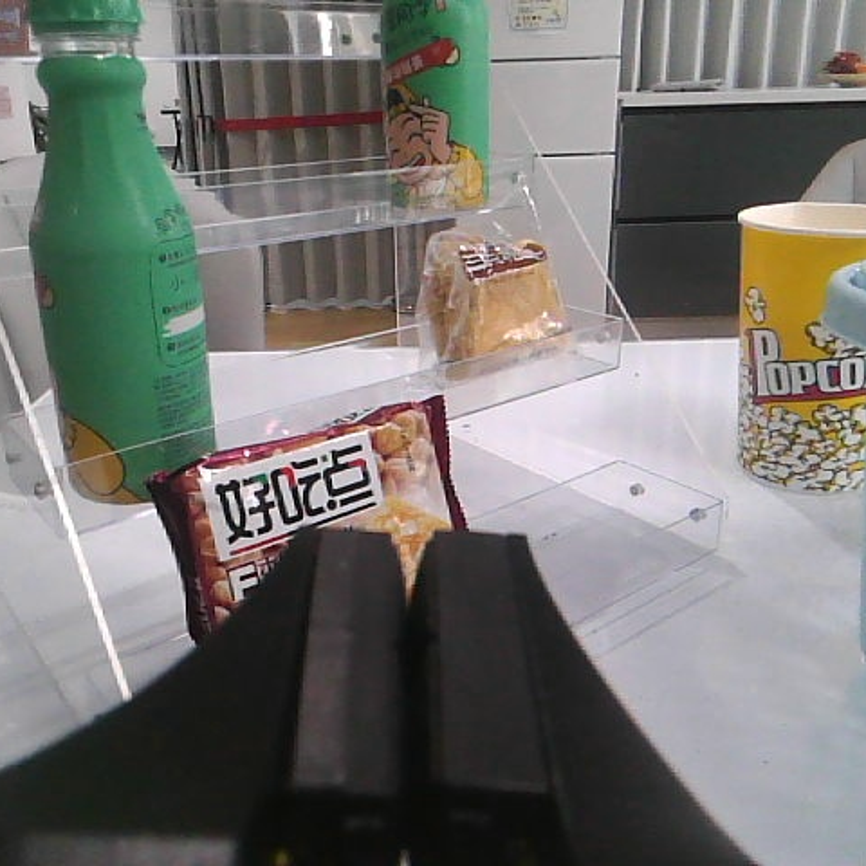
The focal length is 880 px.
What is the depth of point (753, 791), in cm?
35.1
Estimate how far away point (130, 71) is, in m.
0.34
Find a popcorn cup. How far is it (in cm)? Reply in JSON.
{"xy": [801, 424], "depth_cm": 57.8}
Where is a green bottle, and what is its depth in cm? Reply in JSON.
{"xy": [112, 235], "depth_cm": 34.6}
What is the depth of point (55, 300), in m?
0.35
